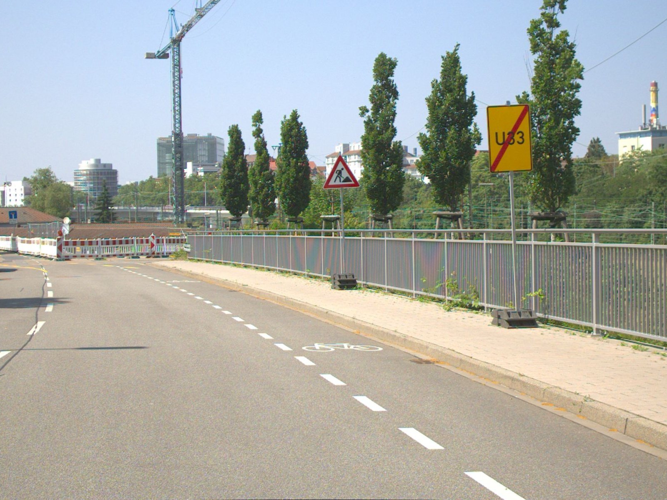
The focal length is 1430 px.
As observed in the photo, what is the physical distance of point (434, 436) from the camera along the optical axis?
10.4m

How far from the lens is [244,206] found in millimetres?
65582

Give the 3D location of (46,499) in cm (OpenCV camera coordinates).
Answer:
(-159, 137, 791)

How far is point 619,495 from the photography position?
26.7 feet

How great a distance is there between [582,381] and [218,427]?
380 centimetres

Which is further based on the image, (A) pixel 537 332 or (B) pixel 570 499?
(A) pixel 537 332

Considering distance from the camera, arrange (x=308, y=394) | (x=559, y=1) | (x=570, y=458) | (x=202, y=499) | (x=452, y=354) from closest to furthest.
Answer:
(x=202, y=499), (x=570, y=458), (x=308, y=394), (x=452, y=354), (x=559, y=1)

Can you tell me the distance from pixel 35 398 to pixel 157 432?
97.6 inches

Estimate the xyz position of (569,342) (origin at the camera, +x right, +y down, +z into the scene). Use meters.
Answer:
(2.79, 1.08, 16.91)

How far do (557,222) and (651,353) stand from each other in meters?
8.66

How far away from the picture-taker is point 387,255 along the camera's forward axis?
30978 mm

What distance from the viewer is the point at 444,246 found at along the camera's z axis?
85.1 feet

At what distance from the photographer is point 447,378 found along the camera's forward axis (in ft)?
47.6

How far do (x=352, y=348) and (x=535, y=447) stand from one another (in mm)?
8036

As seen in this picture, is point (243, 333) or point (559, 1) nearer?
point (243, 333)

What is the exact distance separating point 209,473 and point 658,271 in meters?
8.45

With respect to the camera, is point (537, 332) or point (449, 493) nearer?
point (449, 493)

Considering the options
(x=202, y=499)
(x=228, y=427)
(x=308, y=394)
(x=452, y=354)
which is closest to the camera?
(x=202, y=499)

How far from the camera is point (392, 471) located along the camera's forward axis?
8914 millimetres

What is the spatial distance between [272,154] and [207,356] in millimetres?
42030

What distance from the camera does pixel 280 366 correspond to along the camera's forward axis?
1553 centimetres

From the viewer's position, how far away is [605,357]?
1502 centimetres

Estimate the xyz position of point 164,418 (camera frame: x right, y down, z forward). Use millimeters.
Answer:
(-1357, 1342, 11449)
